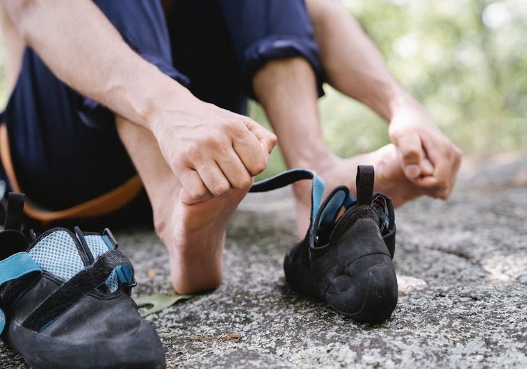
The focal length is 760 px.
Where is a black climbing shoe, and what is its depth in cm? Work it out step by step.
Location: (345, 247)
Endpoints: (309, 171), (370, 322)
Size in the image = √((370 - 309)² + (322 - 171)²) = 163 px
True size ≈ 15.8 cm
Depth = focal length · true size / size in the image = 760 · 15.8 / 163 = 73.7 cm
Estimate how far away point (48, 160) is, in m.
1.04
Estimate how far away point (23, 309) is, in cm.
66.4
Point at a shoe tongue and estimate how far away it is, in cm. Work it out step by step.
Location: (69, 253)
Endpoints: (33, 244), (115, 271)
Size in the image = √((115 - 33)² + (271 - 244)²) = 86 px
True size ≈ 7.8 cm
Depth = focal length · true size / size in the image = 760 · 7.8 / 86 = 68.9 cm
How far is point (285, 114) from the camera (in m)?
0.99
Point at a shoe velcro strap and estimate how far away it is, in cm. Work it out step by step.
Location: (74, 290)
Endpoints: (26, 326), (122, 254)
Size in the image = √((122 - 26)² + (326 - 254)²) = 120 px
True size ≈ 10.3 cm
Depth = focal length · true size / size in the image = 760 · 10.3 / 120 = 65.2 cm
